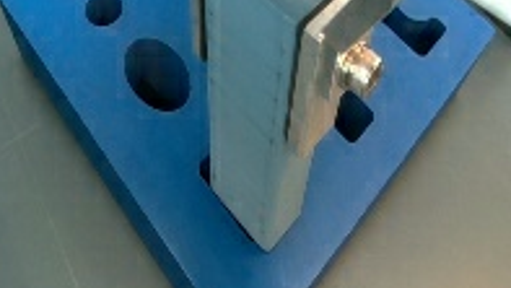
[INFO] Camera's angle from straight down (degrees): 35 degrees
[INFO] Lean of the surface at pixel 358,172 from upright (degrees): 90 degrees
